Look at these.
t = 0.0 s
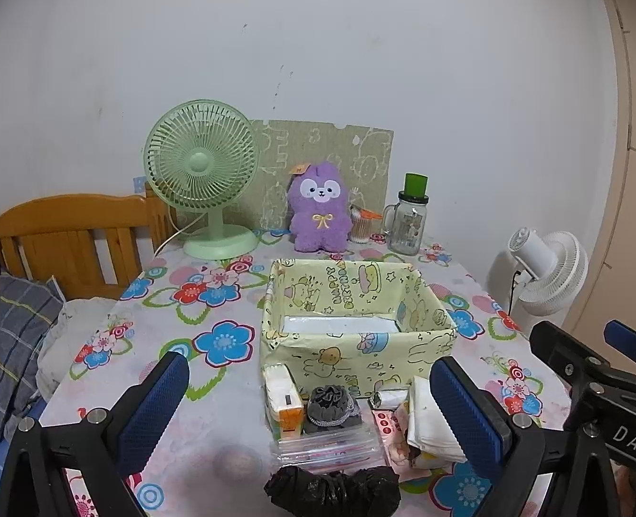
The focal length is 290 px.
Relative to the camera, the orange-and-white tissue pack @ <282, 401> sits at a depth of 21 centimeters.
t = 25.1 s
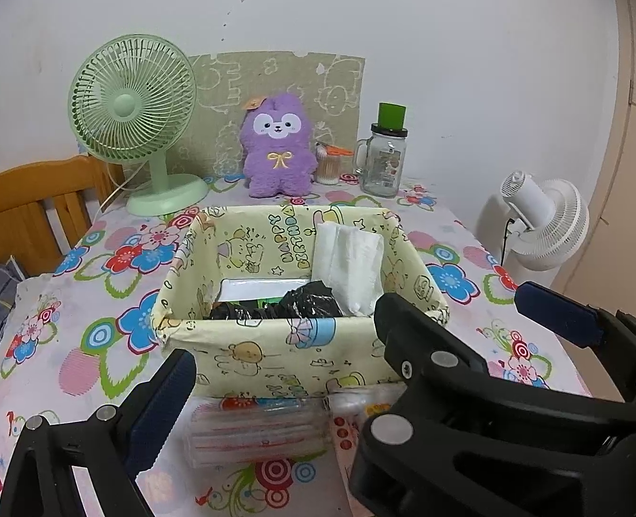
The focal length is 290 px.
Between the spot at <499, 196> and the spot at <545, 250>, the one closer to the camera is the spot at <545, 250>.
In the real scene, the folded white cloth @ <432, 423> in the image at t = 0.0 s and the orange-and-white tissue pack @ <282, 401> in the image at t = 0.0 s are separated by 13 centimeters, point to point.
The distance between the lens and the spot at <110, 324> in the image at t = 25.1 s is 26 centimeters.
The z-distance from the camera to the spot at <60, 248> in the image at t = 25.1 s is 62 centimeters.
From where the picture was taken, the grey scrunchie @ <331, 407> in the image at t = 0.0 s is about 23 centimeters away.
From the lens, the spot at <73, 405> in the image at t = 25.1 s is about 17 centimeters away.
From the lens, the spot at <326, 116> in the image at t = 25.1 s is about 59 centimeters away.
